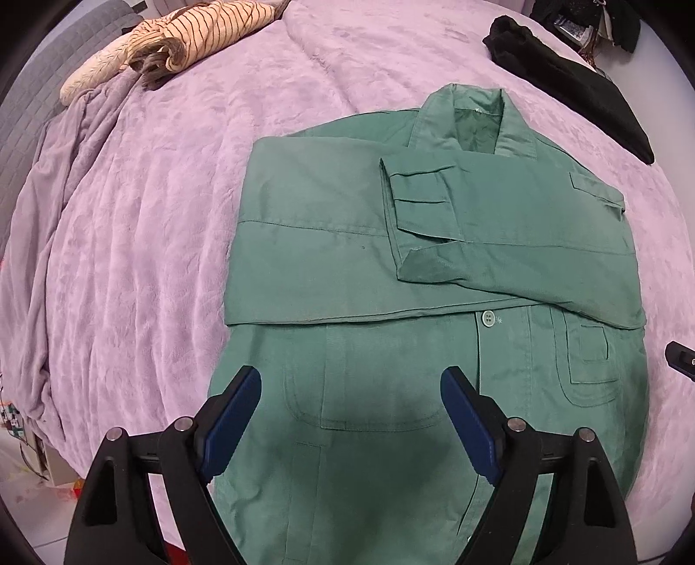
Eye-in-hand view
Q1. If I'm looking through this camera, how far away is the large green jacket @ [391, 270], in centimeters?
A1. 23

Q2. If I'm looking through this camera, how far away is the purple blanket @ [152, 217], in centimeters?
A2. 28

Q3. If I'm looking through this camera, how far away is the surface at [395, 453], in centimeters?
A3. 18

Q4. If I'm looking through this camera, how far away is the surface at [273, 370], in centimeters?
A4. 21

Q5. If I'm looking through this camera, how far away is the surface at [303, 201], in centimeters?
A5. 25

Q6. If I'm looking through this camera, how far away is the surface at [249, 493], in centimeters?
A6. 18

